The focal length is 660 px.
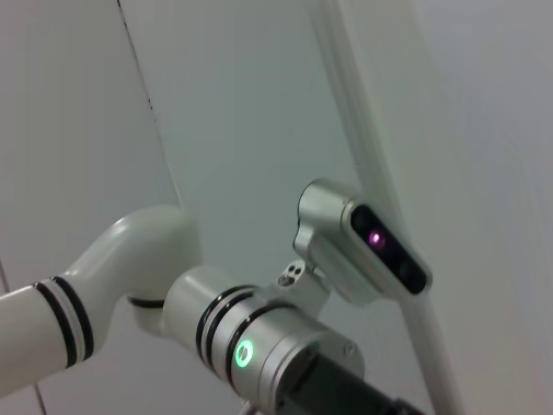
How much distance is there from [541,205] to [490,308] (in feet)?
0.746

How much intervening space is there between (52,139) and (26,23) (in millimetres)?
223

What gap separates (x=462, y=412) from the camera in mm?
1060

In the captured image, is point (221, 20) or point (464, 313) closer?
point (464, 313)

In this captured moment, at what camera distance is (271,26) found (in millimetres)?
1226

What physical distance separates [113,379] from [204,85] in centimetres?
57.1

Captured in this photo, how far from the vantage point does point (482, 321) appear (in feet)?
2.914

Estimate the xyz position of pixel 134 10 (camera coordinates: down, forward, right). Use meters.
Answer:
(-0.370, 1.270, -0.266)

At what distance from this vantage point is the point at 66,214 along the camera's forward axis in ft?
4.130

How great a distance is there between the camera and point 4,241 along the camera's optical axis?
1.255 m

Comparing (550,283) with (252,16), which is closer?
(550,283)

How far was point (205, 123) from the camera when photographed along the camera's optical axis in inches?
48.99

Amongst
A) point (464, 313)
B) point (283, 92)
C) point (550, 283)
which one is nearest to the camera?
point (550, 283)

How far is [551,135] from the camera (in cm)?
62.2

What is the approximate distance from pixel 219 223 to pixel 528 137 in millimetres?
688

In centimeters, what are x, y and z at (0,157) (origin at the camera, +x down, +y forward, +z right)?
(-9.3, 126.1, -51.0)

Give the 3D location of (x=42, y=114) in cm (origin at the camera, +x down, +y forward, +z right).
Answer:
(-17.3, 126.7, -43.6)

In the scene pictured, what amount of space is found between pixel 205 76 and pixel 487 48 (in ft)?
2.187

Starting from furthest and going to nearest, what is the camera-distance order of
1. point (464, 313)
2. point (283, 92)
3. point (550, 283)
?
point (283, 92) > point (464, 313) > point (550, 283)

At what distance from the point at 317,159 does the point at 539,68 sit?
62.1 centimetres

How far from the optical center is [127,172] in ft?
4.125

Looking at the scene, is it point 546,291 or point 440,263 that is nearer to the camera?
point 546,291

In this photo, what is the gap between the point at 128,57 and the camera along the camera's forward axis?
1.266 meters
